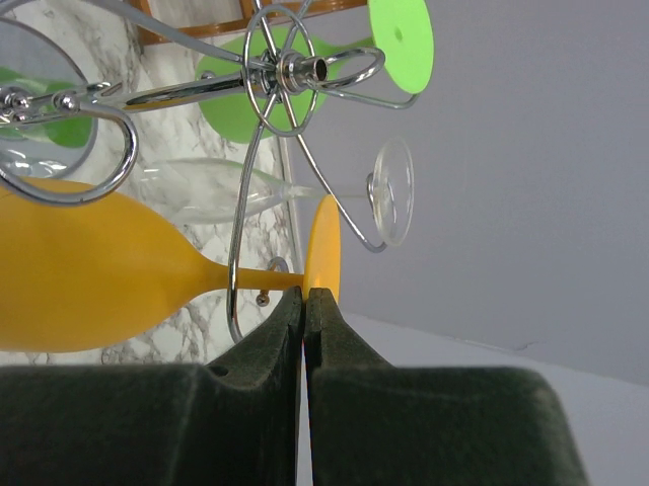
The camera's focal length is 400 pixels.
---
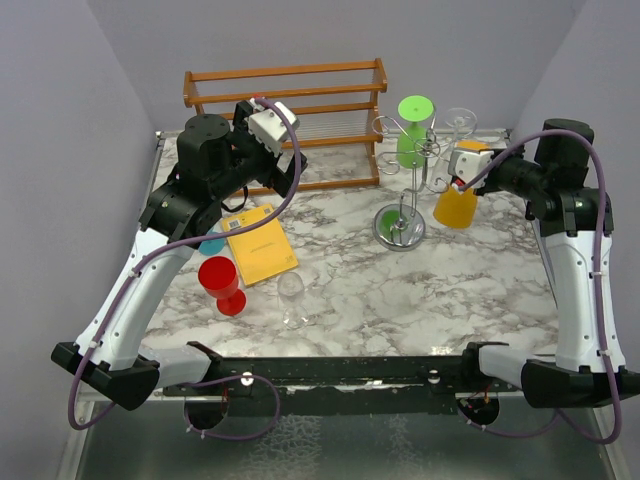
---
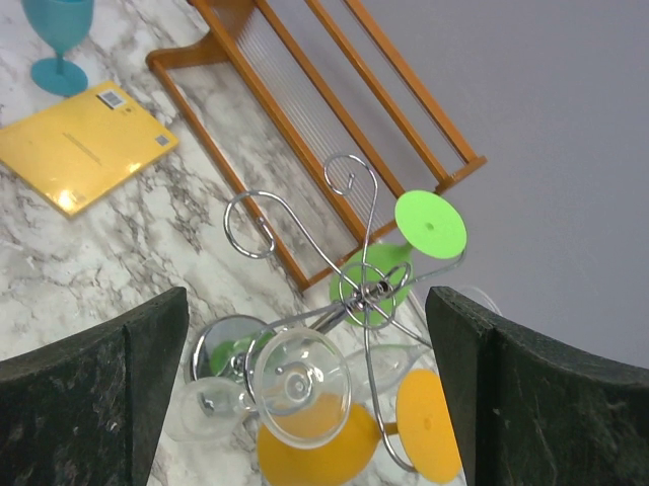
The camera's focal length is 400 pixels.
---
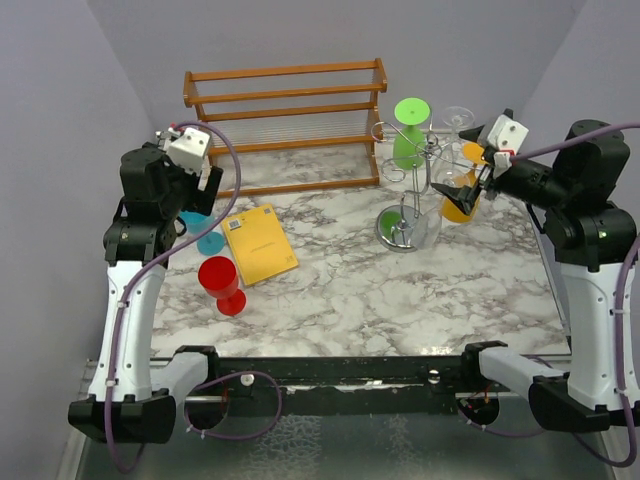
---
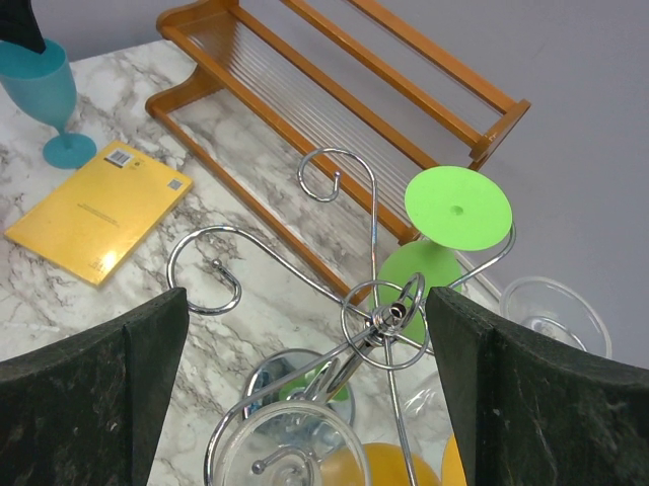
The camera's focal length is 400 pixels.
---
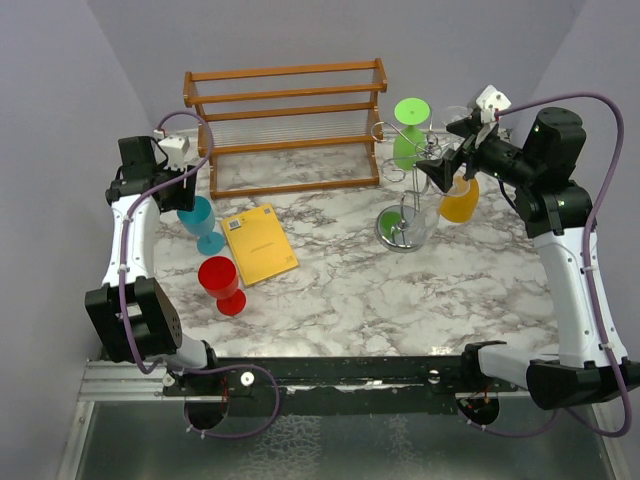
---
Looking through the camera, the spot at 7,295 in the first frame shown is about 15.2 cm away.
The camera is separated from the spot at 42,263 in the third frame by 49.7 cm.
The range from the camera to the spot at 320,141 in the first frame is 65.0 cm.
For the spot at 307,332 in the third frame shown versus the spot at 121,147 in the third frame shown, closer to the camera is the spot at 307,332 in the third frame shown.
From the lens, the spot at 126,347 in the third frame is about 10.0 cm away.
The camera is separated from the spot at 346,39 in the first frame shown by 56.4 cm.
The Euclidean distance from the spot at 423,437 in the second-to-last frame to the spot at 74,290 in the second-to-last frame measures 49.9 cm.
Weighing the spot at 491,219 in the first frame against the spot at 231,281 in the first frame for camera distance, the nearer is the spot at 231,281 in the first frame.
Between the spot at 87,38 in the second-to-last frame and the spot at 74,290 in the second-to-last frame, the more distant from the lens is the spot at 87,38 in the second-to-last frame.
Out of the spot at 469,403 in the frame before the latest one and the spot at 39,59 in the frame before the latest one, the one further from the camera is the spot at 39,59 in the frame before the latest one.
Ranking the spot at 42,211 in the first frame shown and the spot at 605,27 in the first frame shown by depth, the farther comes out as the spot at 605,27 in the first frame shown.
